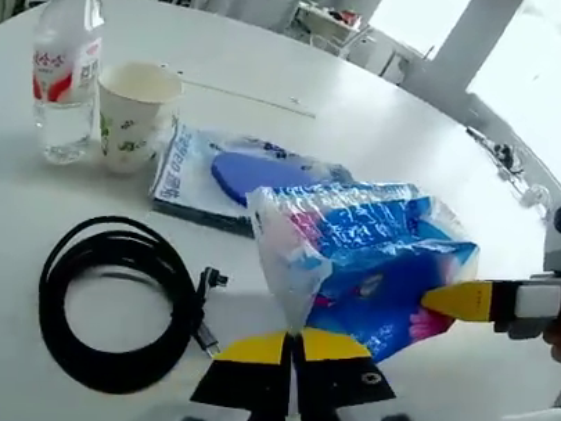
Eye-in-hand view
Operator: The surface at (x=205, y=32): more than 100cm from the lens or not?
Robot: no
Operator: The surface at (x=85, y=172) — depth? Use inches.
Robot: The depth is 8.5in.
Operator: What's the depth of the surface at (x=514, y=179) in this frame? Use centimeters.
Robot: It's 106.1cm away.
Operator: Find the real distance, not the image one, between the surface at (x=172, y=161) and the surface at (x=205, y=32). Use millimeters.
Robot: Best guess: 538mm.
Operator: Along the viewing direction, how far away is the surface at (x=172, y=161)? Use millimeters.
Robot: The depth is 245mm.
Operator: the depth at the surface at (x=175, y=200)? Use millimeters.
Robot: The surface at (x=175, y=200) sits about 226mm away.
